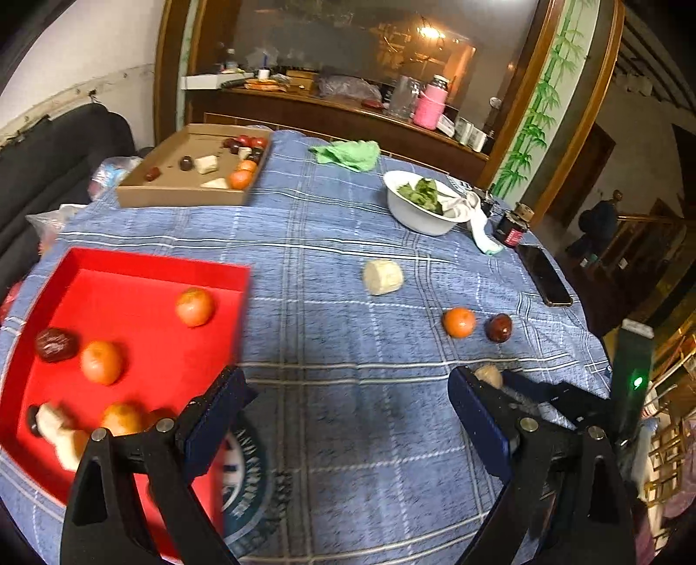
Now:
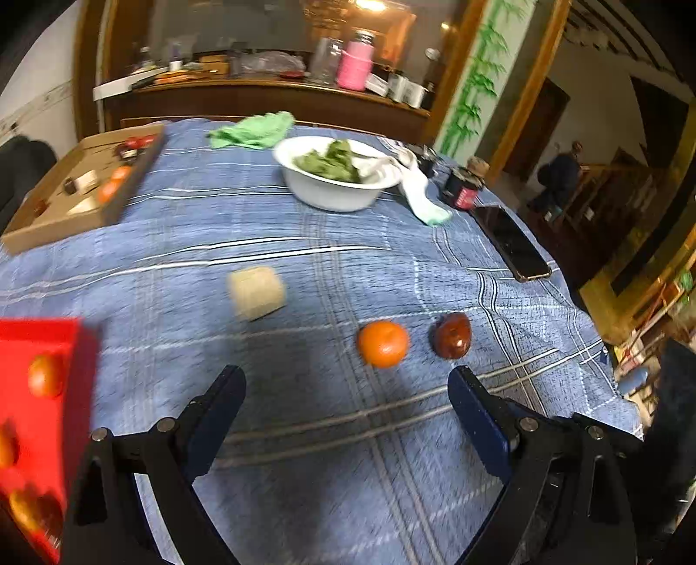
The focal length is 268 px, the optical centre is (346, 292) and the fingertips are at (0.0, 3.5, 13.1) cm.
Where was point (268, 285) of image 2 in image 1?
[396, 274]
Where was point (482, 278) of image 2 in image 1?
[521, 295]
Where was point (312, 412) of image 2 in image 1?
[415, 357]
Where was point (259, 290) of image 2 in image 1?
[391, 276]
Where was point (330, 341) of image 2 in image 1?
[426, 317]
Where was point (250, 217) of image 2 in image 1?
[366, 226]
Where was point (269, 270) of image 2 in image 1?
[395, 264]
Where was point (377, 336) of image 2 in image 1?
[458, 315]
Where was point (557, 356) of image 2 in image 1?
[569, 359]
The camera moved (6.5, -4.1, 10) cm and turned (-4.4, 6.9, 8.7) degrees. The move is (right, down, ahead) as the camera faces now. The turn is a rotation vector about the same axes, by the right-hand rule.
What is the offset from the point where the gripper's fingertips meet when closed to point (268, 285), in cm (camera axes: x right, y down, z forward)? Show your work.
In image 1: (396, 274)
Lens distortion: small
With the camera's turn undone = (396, 274) rotated by (4.4, -6.9, -8.7) degrees = (359, 249)
Parallax in x = 359 - 268 = 91 px
Pixels from centre = 359 - 346 = 13 px
Depth = (focal length · move right - pixels from centre · move ahead) / parallax = (268 · 6.5 - 13 · 10) / 91 = (1742 - 130) / 91 = 1612 / 91 = 17.7 cm
Right of the camera ≈ -5.4 cm
Down from the camera ≈ -0.5 cm
Offset = (right, down, depth) - fingertips = (-5.4, -0.5, 17.7) - (0.0, 3.5, 13.1) = (-5.4, -4.0, 4.6) cm
Between the fingers? no
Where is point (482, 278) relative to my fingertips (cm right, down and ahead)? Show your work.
In image 1: (521, 295)
Lens distortion: too large to triangulate
Estimated depth ≈ 24.5 cm
Right of the camera ≈ 13.6 cm
Down from the camera ≈ -1.4 cm
Offset = (right, down, depth) - fingertips = (13.6, -1.4, 24.5) - (0.0, 3.5, 13.1) = (13.6, -4.9, 11.4) cm
Between the fingers? no
